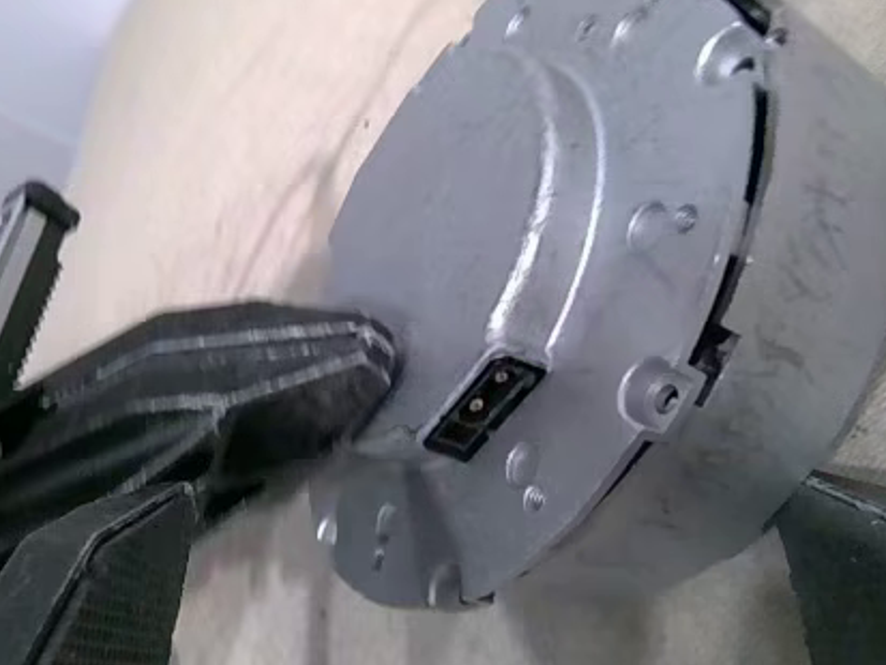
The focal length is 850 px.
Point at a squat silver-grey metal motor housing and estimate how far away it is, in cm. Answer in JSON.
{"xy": [623, 230], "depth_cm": 9.0}
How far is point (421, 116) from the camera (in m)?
0.130
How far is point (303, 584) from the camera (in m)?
0.190
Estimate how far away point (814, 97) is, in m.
0.086
